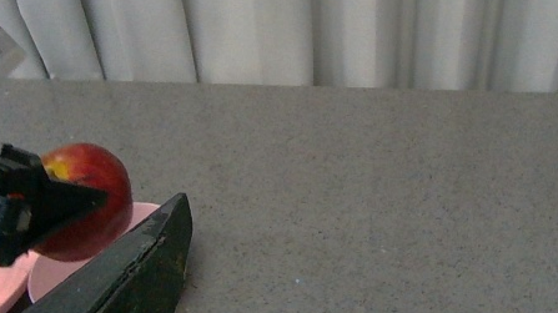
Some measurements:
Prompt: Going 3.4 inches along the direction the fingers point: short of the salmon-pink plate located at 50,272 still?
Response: yes

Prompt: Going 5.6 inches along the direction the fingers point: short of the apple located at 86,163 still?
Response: yes

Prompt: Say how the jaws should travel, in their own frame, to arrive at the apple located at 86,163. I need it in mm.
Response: It's 188 millimetres left, 145 millimetres down and 198 millimetres forward.

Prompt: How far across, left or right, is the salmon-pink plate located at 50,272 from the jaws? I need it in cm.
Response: Maybe 25 centimetres left.

